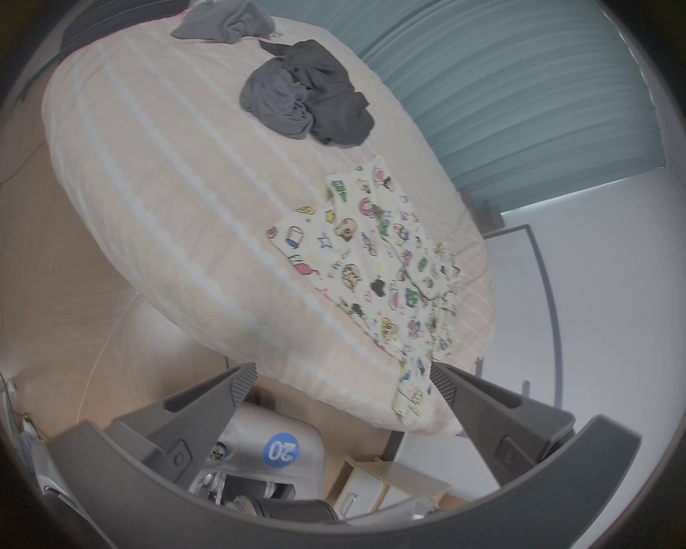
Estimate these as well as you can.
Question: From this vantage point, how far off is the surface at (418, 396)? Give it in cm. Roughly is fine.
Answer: 40 centimetres, roughly.

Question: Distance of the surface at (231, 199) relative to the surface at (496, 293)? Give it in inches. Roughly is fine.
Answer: About 55 inches apart.

